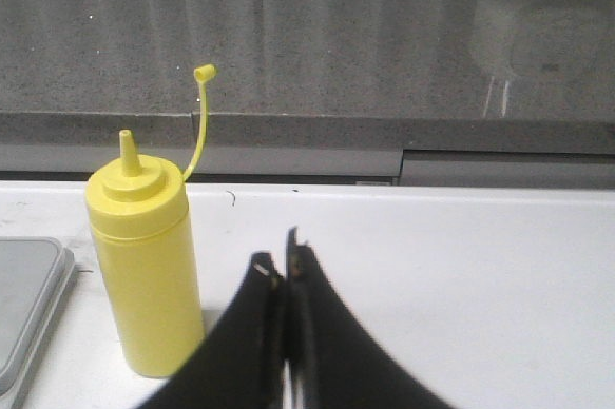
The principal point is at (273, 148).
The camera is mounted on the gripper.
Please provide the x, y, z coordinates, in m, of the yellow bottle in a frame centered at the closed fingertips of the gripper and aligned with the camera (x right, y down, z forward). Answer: (-0.085, -0.003, 0.191)
